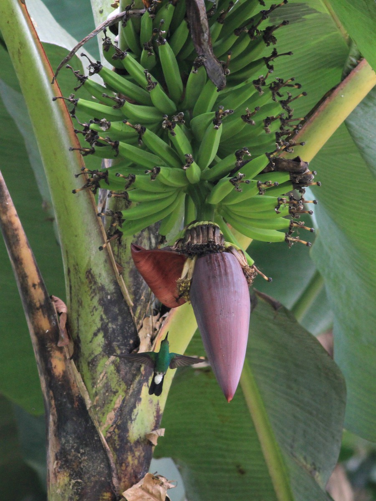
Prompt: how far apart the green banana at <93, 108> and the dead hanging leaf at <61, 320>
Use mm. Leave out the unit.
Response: 316

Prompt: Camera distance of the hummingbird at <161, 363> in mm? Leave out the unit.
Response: 1027

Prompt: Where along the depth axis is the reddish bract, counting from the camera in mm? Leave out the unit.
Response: 951

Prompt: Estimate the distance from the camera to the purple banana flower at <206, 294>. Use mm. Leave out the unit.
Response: 877

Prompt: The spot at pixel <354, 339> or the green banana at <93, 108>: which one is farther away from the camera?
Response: spot at pixel <354, 339>

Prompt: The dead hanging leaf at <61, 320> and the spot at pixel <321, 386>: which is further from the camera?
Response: spot at pixel <321, 386>

